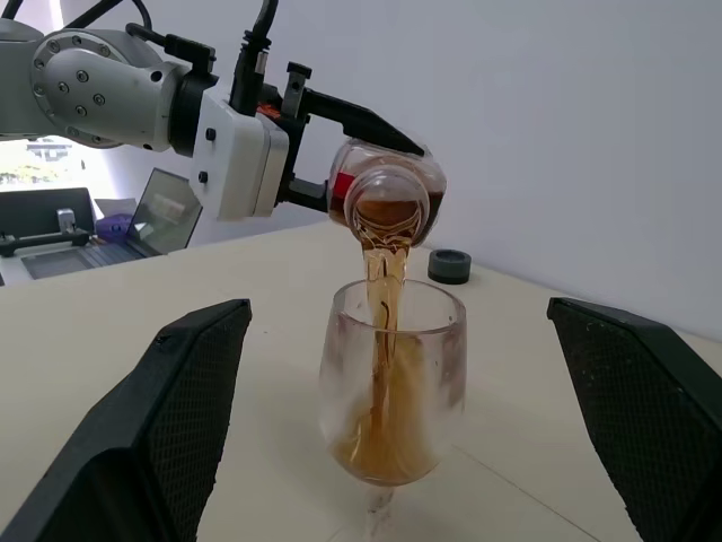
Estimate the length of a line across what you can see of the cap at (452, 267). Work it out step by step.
Real size ≈ 6.2 cm
Endpoints: (428, 267), (469, 267)
Apparent size = 469 − 428 = 41 px
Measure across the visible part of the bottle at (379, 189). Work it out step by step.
Real size ≈ 5.7 cm
Endpoints: (330, 182), (441, 200)
Apparent size = √((441 − 330)² + (200 − 182)²) = 112 px
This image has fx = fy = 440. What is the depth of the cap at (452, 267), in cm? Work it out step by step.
Depth = focal length × real size / apparent size = 440 × 6.2 / 41 = 66.5 cm
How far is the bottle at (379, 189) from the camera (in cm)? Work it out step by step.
Depth = focal length × real size / apparent size = 440 × 5.7 / 112 = 22.4 cm
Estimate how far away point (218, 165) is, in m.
0.193
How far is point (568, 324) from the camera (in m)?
0.094
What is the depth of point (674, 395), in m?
0.064
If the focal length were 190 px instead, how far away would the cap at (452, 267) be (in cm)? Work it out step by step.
Depth = focal length × real size / apparent size = 190 × 6.2 / 41 = 28.7 cm
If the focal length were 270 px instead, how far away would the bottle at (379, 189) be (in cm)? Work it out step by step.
Depth = focal length × real size / apparent size = 270 × 5.7 / 112 = 13.7 cm
